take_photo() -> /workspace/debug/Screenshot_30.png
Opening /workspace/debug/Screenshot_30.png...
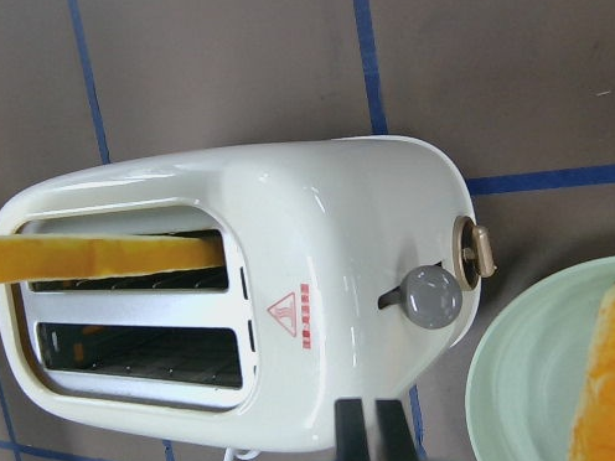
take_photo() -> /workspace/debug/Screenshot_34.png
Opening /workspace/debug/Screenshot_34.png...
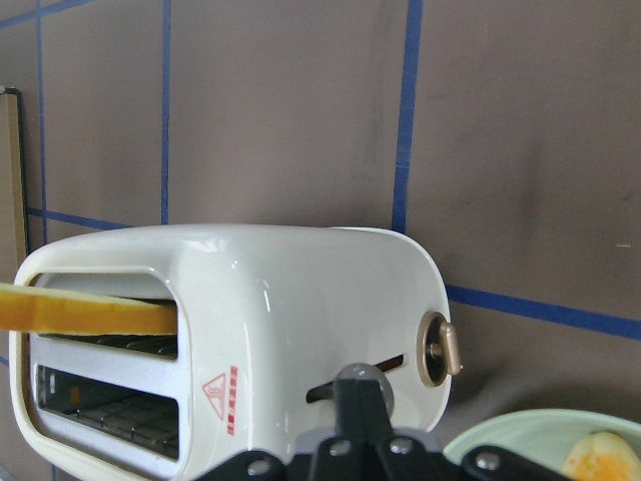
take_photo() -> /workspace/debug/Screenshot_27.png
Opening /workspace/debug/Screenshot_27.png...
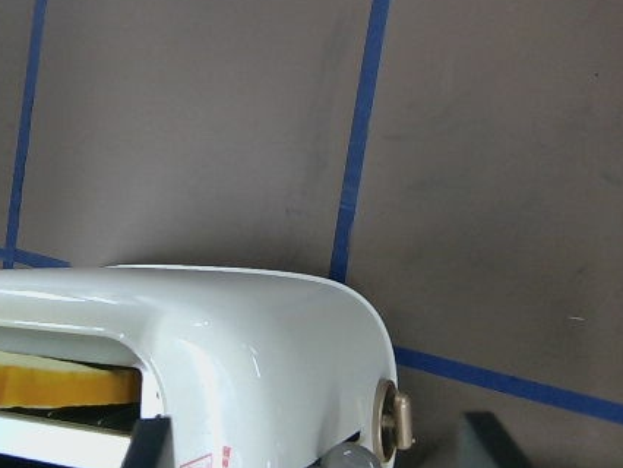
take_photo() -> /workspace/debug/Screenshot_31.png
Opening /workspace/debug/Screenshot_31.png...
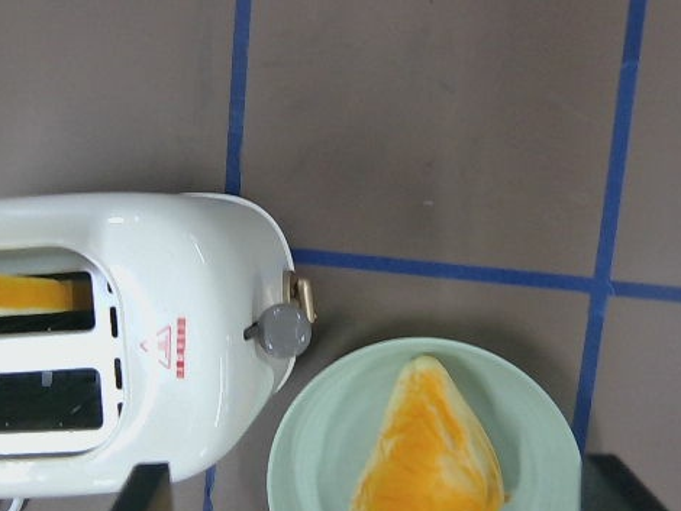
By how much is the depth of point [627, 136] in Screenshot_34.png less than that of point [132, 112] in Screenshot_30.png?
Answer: 22.4 cm.
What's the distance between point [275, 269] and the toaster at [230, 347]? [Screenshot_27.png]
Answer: 17.1 cm.
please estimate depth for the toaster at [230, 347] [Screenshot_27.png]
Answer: 24.2 cm.
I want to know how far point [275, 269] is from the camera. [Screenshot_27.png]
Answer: 41.2 cm.
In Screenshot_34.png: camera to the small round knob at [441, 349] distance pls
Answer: 24.2 cm.
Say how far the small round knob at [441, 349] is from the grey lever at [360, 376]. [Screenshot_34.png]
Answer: 9.1 cm.
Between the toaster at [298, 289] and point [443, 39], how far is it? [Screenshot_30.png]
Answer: 19.4 cm.
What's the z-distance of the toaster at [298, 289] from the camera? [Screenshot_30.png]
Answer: 21.1 cm.
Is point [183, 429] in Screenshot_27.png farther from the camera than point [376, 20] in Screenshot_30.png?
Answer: No.
